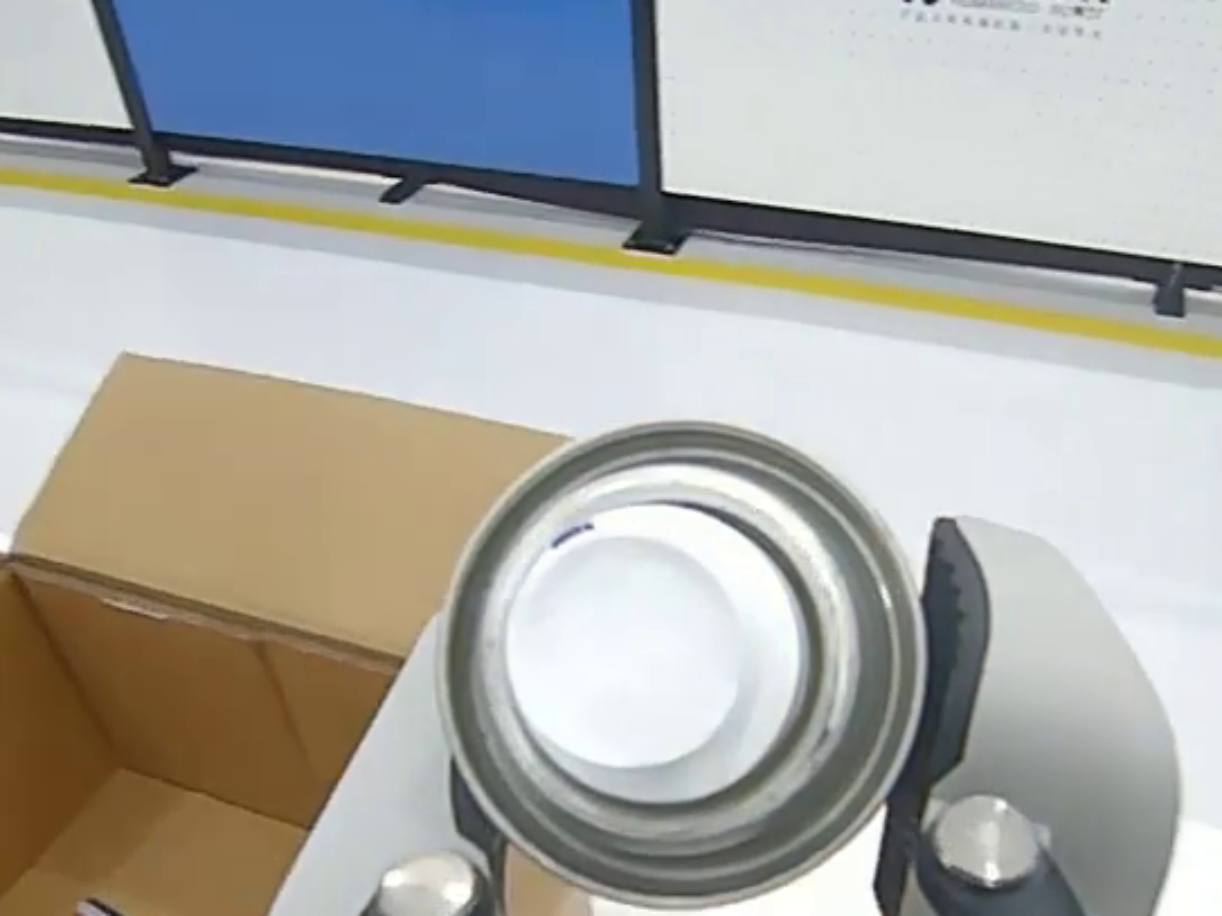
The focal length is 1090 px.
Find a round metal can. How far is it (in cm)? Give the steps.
Location: (678, 624)
Edge pixels: (442, 665), (923, 665)
Size in the image = 923 - 442 = 481 px
Real size ≈ 4.2 cm
Distance from the camera = focal length * real size / size in the image = 1090 * 4.2 / 481 = 9.5 cm
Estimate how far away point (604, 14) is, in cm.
219.8
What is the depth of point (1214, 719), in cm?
145.6
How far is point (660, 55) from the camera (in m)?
2.30
